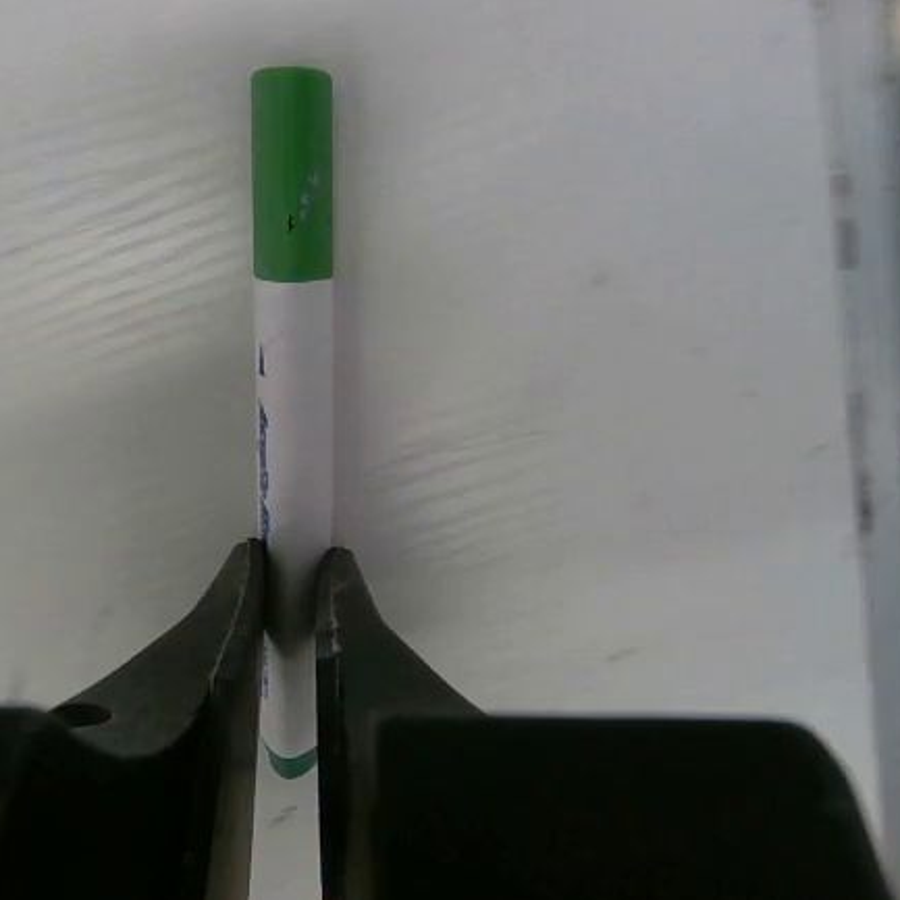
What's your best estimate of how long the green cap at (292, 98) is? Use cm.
3 cm, roughly.
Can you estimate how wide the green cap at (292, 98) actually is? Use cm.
Close to 1 cm.
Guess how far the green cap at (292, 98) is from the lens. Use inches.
It's roughly 5 in from the lens.
